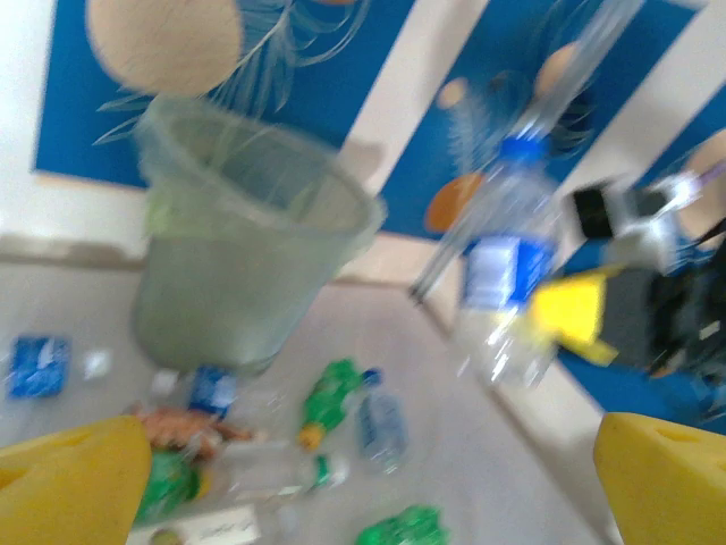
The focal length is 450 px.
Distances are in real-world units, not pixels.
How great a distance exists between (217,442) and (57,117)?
0.434m

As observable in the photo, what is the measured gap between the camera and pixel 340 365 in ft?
2.195

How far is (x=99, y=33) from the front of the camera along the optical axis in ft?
1.651

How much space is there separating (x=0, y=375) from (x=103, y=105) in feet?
1.094

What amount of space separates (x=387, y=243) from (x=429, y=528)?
594 mm

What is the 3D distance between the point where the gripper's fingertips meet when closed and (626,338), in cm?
21.2

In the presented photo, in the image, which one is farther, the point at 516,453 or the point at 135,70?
the point at 516,453

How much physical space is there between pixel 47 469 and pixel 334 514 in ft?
1.752

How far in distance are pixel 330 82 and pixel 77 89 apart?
1.095 feet

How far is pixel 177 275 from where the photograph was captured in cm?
50.1

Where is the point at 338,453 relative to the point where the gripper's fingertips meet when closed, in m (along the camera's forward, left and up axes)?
(0.516, 0.036, -0.214)

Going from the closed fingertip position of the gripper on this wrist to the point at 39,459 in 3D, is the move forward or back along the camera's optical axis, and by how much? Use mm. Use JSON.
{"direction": "back", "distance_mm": 21}

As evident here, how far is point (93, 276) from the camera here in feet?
2.121

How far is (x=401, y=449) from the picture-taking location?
604 mm

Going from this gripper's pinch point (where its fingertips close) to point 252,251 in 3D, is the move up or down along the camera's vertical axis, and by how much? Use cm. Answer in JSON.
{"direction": "up", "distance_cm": 5.6}

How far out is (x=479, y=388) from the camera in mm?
902

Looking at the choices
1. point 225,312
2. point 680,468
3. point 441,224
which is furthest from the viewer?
point 441,224

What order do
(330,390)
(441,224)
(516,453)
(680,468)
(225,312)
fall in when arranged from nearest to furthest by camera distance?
1. (680,468)
2. (225,312)
3. (330,390)
4. (516,453)
5. (441,224)

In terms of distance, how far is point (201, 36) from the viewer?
55.3 centimetres

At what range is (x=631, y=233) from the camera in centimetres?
29.3

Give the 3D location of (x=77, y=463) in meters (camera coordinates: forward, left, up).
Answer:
(0.074, 0.048, -0.032)

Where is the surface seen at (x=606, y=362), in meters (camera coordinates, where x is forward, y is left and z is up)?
(0.260, -0.143, -0.053)

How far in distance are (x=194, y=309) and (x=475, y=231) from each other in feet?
1.197

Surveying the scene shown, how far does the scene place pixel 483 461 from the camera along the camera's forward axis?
0.738 metres

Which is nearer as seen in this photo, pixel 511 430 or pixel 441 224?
pixel 511 430

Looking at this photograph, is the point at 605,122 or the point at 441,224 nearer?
the point at 605,122

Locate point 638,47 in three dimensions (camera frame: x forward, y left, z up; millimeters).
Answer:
(800, -497, 407)
